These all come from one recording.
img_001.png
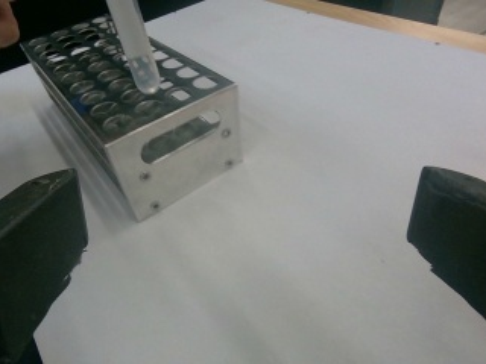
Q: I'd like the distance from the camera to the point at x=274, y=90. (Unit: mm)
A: Around 364 millimetres.
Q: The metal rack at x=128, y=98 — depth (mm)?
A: Around 230 millimetres.
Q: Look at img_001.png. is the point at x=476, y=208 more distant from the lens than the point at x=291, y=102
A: Nope.
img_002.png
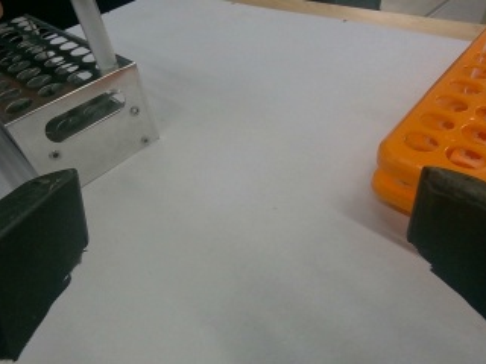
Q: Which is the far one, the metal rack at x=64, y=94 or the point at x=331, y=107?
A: The point at x=331, y=107.
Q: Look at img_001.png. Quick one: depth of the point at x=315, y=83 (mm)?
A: Around 365 millimetres.
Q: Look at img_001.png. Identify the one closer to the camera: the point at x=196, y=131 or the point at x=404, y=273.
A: The point at x=404, y=273.
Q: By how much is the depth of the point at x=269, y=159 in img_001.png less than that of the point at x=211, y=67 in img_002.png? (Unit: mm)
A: 102 millimetres.
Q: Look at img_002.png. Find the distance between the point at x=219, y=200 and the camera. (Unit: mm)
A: Around 237 millimetres.
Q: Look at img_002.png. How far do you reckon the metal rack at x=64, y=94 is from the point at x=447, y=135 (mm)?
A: Around 241 millimetres.
